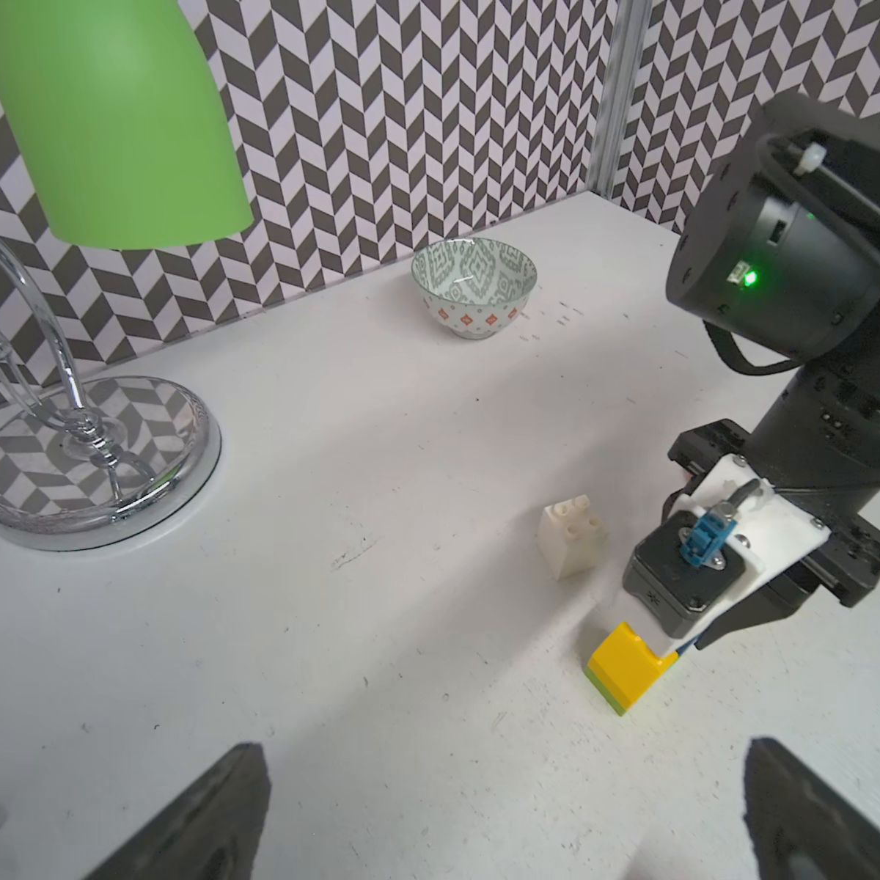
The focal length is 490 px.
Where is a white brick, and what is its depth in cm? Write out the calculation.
Position in the image: (571, 537)
Opposite edges: (560, 501), (583, 572)
Span in pixels = √((583 - 560)² + (572 - 501)²) = 75 px
Real span ≈ 4.6 cm
Depth = focal length · real span / span in pixels = 490 · 4.6 / 75 = 30.1 cm
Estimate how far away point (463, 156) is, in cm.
56.7
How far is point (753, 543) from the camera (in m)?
0.198
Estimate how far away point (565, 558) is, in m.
0.306
